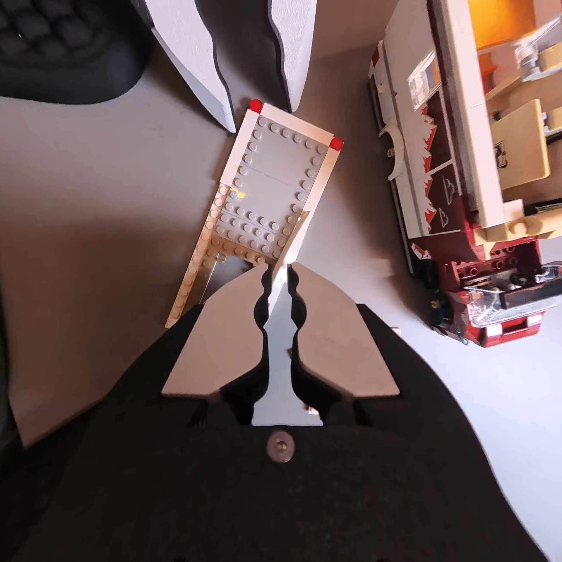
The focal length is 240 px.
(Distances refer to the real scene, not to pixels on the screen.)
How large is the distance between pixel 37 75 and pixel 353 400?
22.8cm

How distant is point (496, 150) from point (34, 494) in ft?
1.11

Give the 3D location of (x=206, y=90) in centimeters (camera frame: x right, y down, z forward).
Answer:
(-4.0, -10.2, 12.7)

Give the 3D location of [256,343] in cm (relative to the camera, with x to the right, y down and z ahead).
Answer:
(-0.8, 2.1, 7.8)

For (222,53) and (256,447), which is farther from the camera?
(222,53)

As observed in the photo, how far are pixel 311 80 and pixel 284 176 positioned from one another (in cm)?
6.5

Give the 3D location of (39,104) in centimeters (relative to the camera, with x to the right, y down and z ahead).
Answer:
(-15.3, -11.2, 15.0)

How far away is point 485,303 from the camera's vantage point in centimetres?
12.7

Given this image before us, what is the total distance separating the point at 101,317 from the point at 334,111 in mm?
211

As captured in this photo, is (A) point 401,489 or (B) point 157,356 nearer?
(A) point 401,489

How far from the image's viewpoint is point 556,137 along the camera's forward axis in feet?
0.37

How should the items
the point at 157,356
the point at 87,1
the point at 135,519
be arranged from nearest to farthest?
the point at 135,519, the point at 157,356, the point at 87,1

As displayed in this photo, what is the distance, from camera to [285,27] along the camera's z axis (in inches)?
4.48

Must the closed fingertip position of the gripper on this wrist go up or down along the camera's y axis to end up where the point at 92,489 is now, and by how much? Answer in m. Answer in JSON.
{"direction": "down", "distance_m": 0.050}

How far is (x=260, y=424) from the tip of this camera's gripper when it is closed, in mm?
120

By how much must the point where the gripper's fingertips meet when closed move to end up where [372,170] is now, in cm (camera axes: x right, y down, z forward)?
(6.2, -6.7, 1.6)

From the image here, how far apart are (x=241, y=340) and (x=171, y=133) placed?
0.493ft

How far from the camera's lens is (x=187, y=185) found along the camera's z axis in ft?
0.52

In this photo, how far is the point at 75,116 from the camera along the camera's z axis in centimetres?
15.1

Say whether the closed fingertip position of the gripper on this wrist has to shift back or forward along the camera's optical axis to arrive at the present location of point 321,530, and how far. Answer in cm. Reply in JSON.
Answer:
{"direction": "back", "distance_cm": 10.5}

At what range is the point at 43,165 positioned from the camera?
0.15m

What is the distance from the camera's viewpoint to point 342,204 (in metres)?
0.16

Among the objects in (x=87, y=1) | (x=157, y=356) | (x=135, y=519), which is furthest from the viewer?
(x=87, y=1)

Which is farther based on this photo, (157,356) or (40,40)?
(40,40)

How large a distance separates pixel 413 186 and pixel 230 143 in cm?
11.8

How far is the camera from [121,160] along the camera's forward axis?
0.15m

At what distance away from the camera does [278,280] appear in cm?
16.2
